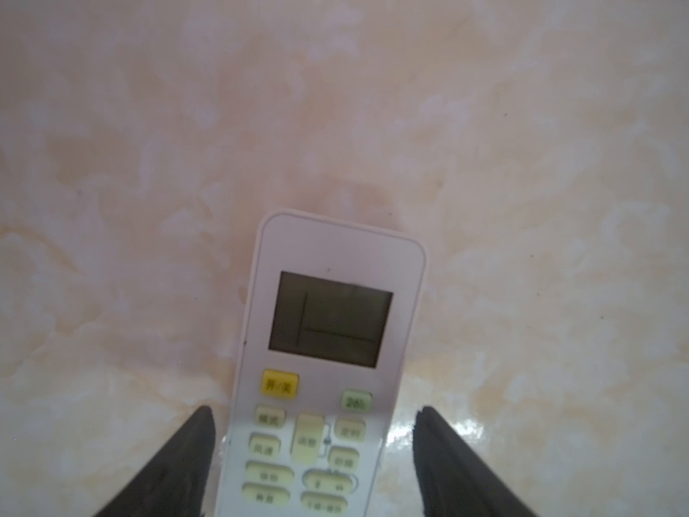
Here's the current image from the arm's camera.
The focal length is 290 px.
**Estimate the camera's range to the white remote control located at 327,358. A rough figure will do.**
approx. 0.09 meters

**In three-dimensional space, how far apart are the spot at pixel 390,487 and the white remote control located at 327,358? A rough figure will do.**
approx. 0.07 meters

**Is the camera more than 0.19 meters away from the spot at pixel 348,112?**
nope

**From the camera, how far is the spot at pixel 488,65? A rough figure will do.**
approx. 0.10 meters

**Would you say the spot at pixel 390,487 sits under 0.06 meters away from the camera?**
nope

